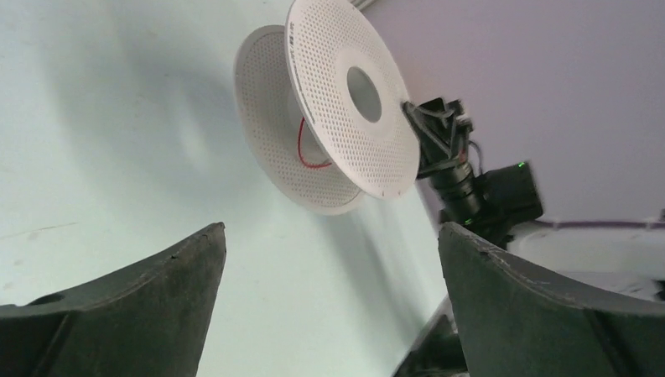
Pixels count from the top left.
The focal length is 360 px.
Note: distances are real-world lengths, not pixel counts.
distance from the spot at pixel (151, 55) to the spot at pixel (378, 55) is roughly 0.244 m
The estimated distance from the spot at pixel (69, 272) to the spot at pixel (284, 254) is 0.222 m.
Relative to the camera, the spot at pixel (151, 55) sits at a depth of 0.388 m.
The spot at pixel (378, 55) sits 0.367 m from the camera.
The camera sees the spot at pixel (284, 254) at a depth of 0.437 m.
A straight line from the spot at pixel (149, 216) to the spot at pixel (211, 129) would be 0.134 m long.
